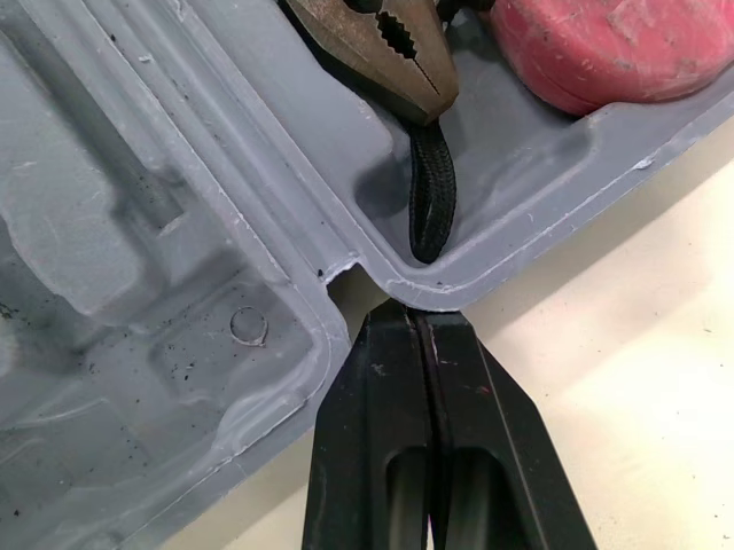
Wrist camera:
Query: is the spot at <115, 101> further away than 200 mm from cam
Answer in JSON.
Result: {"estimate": false}
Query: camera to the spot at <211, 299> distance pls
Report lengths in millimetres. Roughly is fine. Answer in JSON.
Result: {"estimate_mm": 106}
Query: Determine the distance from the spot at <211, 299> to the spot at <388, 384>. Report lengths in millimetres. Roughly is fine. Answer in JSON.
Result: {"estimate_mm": 56}
